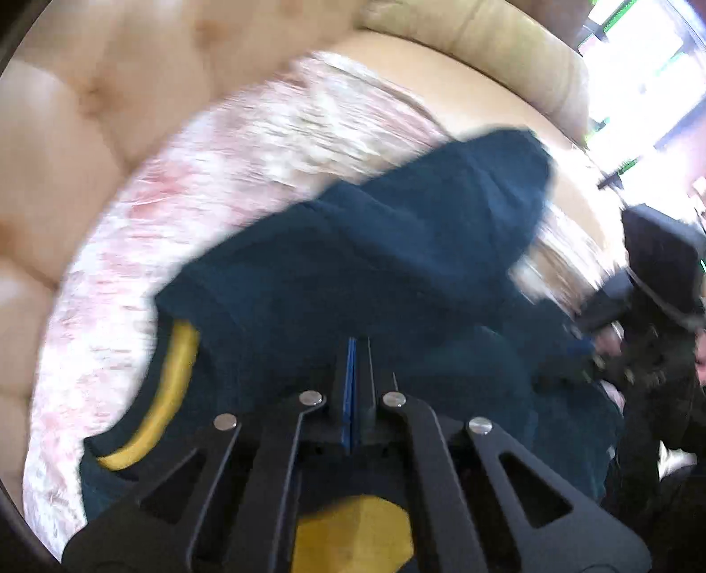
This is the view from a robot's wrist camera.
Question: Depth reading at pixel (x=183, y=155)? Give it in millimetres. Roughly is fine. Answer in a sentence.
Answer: Its depth is about 182 millimeters.

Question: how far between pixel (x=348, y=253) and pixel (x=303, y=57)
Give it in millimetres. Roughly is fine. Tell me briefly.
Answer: About 350 millimeters apart.

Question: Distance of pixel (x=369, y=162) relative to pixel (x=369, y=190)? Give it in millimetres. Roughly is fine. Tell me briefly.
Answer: Roughly 50 millimeters.

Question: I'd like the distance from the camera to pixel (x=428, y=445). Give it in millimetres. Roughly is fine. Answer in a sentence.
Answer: The depth is 56 millimeters.

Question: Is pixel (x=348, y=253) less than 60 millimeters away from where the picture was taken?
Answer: No.

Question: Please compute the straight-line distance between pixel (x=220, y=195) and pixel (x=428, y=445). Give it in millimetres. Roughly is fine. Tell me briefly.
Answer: 190 millimeters or so.

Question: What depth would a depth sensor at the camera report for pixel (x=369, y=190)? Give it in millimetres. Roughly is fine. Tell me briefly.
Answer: About 173 millimeters from the camera.

